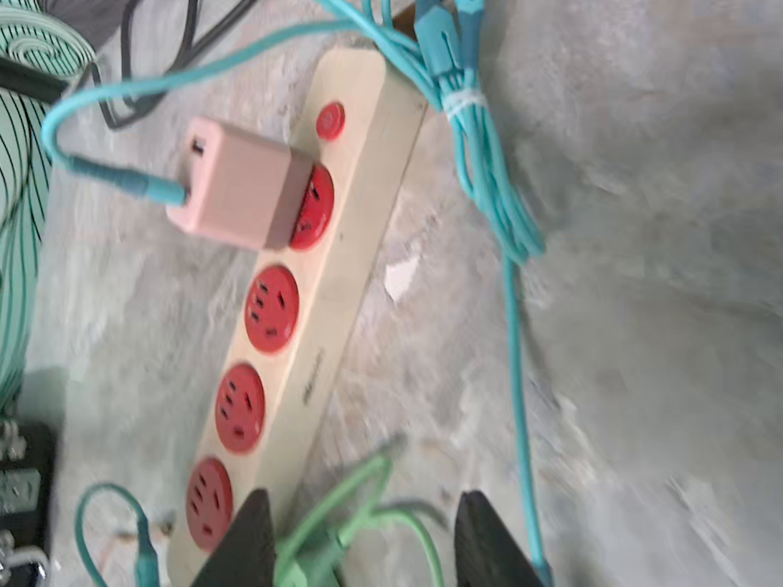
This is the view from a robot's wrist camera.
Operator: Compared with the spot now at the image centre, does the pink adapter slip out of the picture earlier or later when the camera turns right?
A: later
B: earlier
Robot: B: earlier
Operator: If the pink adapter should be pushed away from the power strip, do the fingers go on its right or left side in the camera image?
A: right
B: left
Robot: A: right
